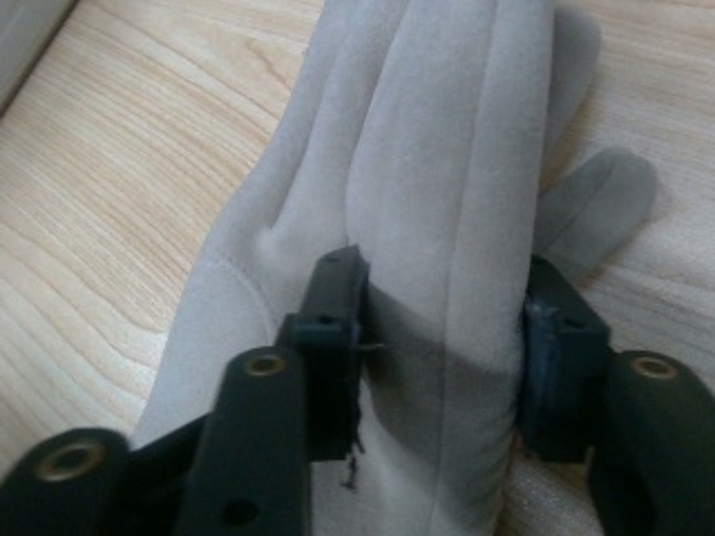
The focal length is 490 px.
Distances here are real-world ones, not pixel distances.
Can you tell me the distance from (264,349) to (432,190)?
0.041m

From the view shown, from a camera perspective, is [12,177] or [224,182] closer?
[224,182]

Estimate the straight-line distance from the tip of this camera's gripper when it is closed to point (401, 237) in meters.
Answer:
0.024

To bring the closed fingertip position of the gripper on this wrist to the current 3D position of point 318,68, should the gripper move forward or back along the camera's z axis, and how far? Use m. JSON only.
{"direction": "forward", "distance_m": 0.038}

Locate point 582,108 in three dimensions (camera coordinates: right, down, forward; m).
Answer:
(0.053, -0.038, 0.113)

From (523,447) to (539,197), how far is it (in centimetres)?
4.9

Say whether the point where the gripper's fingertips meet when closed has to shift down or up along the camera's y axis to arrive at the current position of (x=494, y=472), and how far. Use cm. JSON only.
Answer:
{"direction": "down", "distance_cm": 3.0}

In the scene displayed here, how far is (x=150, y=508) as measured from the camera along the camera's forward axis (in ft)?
0.197

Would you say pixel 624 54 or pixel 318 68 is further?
pixel 318 68

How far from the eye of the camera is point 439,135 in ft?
0.289

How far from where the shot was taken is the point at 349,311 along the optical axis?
7.9 centimetres

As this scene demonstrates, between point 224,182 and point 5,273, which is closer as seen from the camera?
point 224,182

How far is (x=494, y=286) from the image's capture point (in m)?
0.084

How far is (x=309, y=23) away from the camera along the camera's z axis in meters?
0.160

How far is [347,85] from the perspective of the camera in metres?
0.133

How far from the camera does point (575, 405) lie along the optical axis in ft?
0.239

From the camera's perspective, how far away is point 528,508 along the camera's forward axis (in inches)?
3.61

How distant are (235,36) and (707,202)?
153mm

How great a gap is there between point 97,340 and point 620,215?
0.156 m

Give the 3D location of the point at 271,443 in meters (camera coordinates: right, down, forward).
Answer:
(-0.010, 0.020, 0.056)

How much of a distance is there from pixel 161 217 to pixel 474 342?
4.71 inches

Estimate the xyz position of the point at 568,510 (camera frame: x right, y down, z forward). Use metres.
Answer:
(0.044, 0.051, 0.099)

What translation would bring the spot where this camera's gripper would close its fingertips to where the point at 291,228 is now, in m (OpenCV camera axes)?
(-0.032, -0.017, 0.018)

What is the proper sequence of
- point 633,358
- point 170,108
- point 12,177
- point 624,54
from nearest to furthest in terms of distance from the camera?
point 633,358 → point 624,54 → point 170,108 → point 12,177

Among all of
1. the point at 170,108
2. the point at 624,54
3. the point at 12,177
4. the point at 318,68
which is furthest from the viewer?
the point at 12,177

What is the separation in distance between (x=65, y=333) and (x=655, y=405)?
0.173m

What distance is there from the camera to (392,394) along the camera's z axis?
0.089 meters
